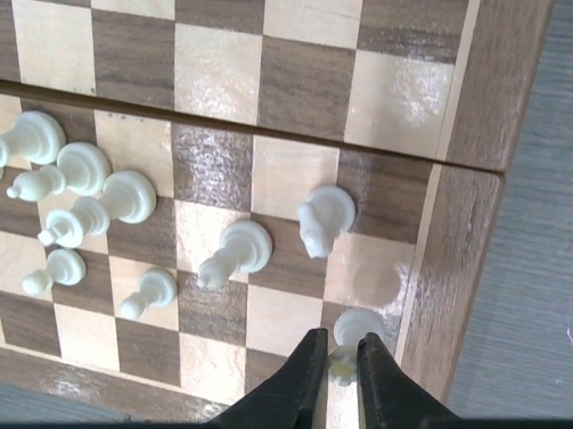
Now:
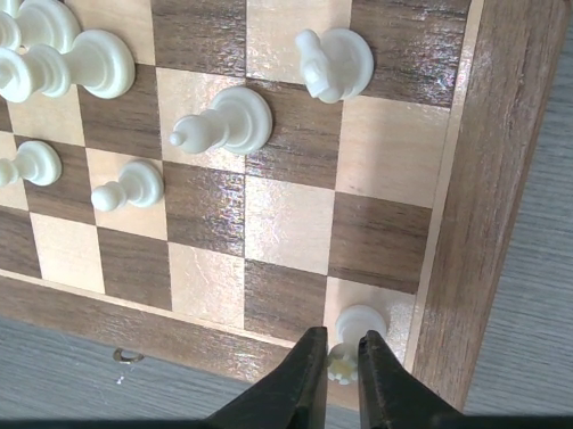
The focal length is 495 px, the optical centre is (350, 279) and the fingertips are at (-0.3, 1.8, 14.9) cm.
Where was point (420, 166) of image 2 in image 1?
[392, 285]
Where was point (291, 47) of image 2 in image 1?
[289, 195]
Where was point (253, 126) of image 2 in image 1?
[257, 254]
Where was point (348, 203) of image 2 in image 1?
[333, 309]
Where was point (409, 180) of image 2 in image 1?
[383, 294]
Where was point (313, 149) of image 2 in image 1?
[306, 268]
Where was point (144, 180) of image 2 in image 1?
[161, 286]
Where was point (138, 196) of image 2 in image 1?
[157, 299]
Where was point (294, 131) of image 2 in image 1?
[290, 254]
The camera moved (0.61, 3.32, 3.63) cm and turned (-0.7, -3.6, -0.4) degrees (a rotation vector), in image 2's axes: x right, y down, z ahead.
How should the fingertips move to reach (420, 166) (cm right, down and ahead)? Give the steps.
Match in image 1: (392, 285)
Lens distortion: small
Without the rotation = (392, 285) rotated by (0.7, 3.6, 0.4) degrees = (424, 279)
Disparity in y = 279 - 166 = 113 px
Pixels from centre = 279 - 279 = 0 px
Depth = (focal length × move down - pixels from centre × move ahead) / disparity = (495 × 3.32 - 0 × 3.63) / 113 = (1643.4 - 0) / 113 = 1643.4 / 113 = 14.5 cm
Right of the camera = (x - centre x) × depth / focal length = (420 - 350) × 14.5 / 495 = 2.1 cm
Down from the camera = (y - centre y) × depth / focal length = (166 - 279) × 14.5 / 495 = -3.3 cm
Offset = (right, down, depth) - fingertips = (2.1, -3.3, 14.5) - (-0.3, 1.8, 14.9) = (2.4, -5.1, -0.4) cm
Would closing now pinch that exact spot? no
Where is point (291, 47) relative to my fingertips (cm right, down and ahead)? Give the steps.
Match in image 1: (289, 195)
Lens distortion: small
Without the rotation = (289, 195) rotated by (0.7, 3.6, 0.4) degrees = (321, 189)
Disparity in y = 189 - 47 = 142 px
Pixels from centre = 189 - 279 = -90 px
Depth = (focal length × move down - pixels from centre × move ahead) / disparity = (495 × 3.32 - (-90) × 3.63) / 142 = (1643.4 - (-326.7)) / 142 = 1970.1 / 142 = 13.9 cm
Right of the camera = (x - centre x) × depth / focal length = (291 - 350) × 13.9 / 495 = -1.7 cm
Down from the camera = (y - centre y) × depth / focal length = (47 - 279) × 13.9 / 495 = -6.5 cm
Offset = (right, down, depth) - fingertips = (-1.7, -6.5, 13.9) - (-0.3, 1.8, 14.9) = (-1.4, -8.3, -1.0) cm
Would closing now pinch that exact spot? no
